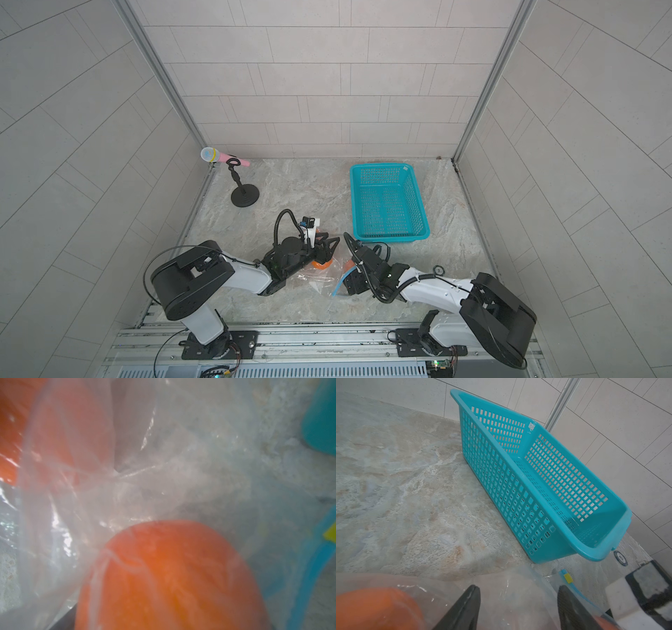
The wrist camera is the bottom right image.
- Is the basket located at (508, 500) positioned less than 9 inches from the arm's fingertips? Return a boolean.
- true
